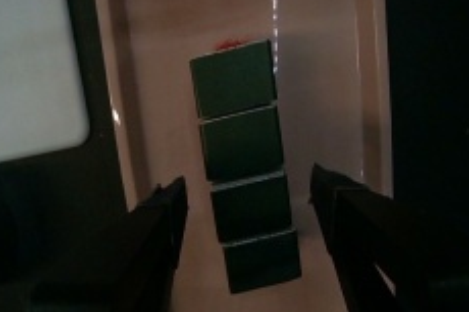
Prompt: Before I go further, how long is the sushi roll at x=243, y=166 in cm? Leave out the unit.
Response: 3.5

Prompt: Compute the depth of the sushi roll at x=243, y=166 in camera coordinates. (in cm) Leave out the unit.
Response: 14.7

